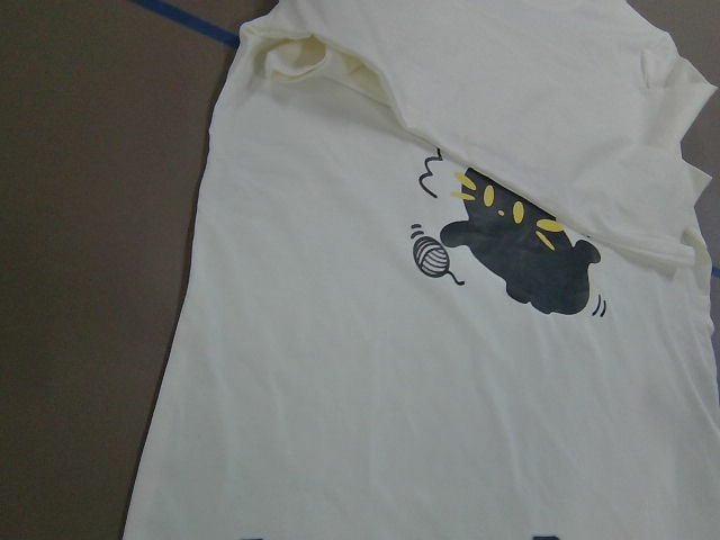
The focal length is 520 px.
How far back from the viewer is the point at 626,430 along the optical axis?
0.415m

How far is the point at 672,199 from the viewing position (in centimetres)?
50.3

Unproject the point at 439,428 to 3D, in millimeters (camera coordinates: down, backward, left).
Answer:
(100, -338, -51)

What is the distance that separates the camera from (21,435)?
0.781 ft

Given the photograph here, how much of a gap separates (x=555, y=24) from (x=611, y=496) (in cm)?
42.0

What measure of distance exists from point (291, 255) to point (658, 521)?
14.02 inches

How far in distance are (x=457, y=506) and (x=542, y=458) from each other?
0.081 metres

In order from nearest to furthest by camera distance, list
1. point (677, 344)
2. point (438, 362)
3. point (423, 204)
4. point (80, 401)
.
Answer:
1. point (80, 401)
2. point (438, 362)
3. point (423, 204)
4. point (677, 344)

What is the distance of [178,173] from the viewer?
0.300 m

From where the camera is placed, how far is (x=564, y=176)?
44.7 centimetres

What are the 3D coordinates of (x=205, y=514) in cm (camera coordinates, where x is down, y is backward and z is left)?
(12.2, -26.4, 7.9)

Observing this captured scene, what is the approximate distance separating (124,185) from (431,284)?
20.1cm

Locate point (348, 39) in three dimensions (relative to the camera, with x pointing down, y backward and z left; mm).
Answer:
(-156, -351, 8)

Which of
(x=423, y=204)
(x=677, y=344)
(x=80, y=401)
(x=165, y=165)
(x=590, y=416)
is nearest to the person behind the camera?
(x=80, y=401)

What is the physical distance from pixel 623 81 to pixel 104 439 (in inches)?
21.82

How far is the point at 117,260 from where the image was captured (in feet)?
0.900

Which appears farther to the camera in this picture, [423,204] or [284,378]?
[423,204]

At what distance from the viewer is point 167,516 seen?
10.09 inches

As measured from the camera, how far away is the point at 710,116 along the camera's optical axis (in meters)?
0.603

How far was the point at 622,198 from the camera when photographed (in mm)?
475

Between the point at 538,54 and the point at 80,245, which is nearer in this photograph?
the point at 80,245

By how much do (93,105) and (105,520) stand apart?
215 millimetres

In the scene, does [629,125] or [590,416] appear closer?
[590,416]
